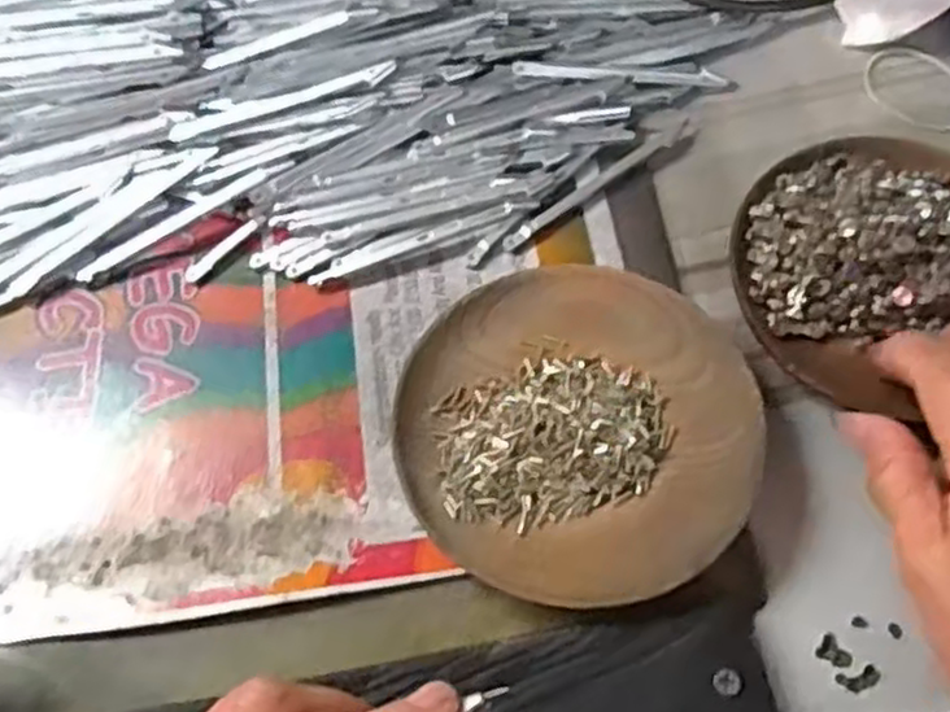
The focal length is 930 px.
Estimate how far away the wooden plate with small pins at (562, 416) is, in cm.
30.3
